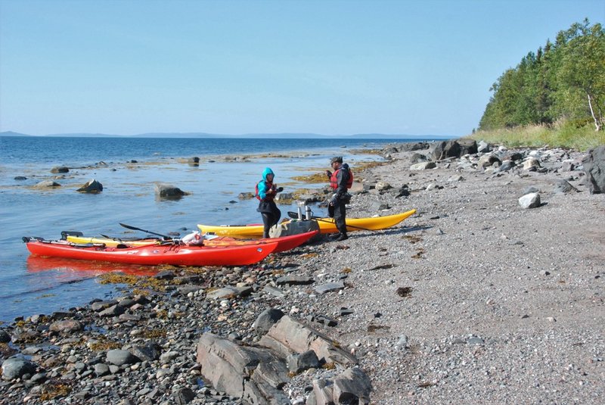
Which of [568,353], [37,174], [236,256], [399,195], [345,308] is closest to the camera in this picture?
[568,353]

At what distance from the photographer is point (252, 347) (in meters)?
6.59

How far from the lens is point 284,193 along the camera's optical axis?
84.2ft

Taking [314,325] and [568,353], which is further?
[314,325]

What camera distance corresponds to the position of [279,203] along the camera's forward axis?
23906mm

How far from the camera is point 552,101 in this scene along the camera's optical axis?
51438 mm

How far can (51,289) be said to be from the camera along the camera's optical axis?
11.4 meters

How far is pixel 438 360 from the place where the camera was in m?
5.91

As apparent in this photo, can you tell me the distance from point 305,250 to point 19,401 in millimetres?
7875

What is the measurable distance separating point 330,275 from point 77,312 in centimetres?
486

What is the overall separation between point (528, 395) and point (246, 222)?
15.3 metres

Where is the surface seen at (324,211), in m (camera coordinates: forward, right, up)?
(20.52, 0.90, -0.37)

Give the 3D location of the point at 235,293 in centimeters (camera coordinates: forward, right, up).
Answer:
(969, -127, -173)

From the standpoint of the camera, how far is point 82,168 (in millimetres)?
48969

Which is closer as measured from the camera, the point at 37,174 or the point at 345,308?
the point at 345,308

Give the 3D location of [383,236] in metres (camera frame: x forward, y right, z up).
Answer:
(13.65, 2.18, -0.91)

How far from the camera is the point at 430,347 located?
6.28 m

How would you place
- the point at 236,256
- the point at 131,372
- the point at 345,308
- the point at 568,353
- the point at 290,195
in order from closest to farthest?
the point at 568,353 < the point at 131,372 < the point at 345,308 < the point at 236,256 < the point at 290,195

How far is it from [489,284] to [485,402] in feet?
12.2

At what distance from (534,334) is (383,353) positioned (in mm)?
1857

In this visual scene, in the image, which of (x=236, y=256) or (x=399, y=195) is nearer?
(x=236, y=256)

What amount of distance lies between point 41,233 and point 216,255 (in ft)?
30.3

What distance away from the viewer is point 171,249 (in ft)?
42.4
